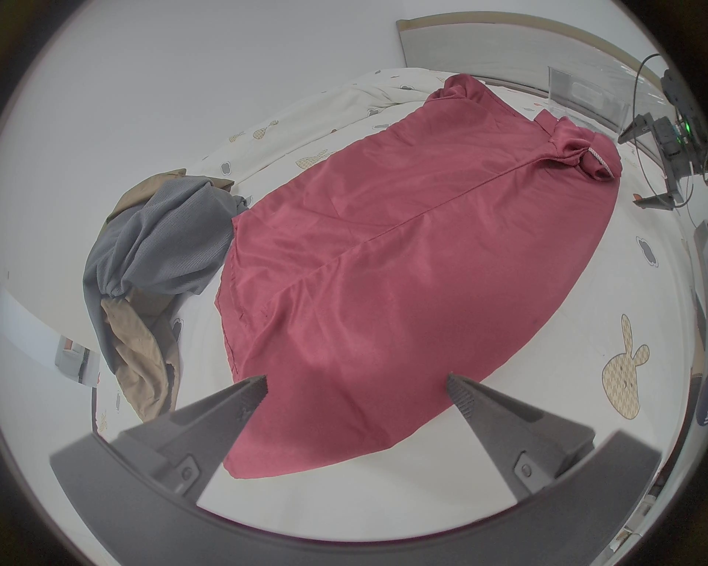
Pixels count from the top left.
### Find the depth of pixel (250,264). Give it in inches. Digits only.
8.0

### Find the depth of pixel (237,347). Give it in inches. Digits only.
6.0

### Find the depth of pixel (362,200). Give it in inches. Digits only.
8.0

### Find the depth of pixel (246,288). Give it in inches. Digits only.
7.2

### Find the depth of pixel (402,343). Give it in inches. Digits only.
4.5

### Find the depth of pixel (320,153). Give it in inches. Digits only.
13.9

